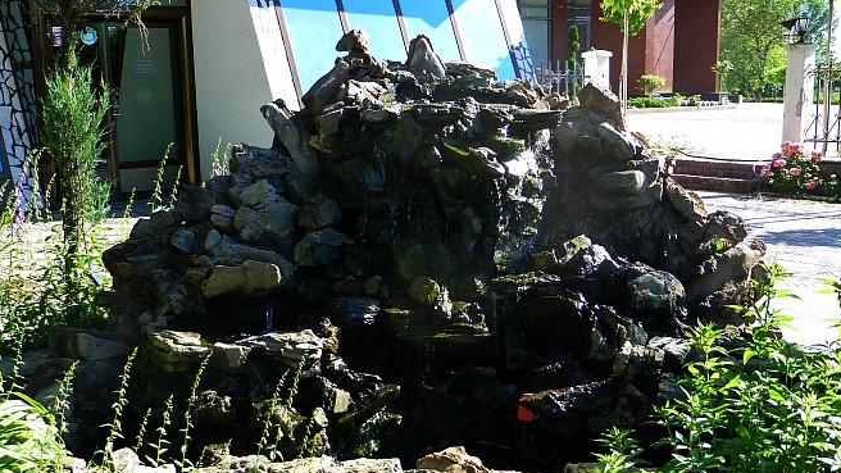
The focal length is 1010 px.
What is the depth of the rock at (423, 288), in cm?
490.0
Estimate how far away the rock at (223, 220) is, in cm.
520.0
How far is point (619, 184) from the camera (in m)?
5.18
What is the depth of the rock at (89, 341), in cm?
465.0
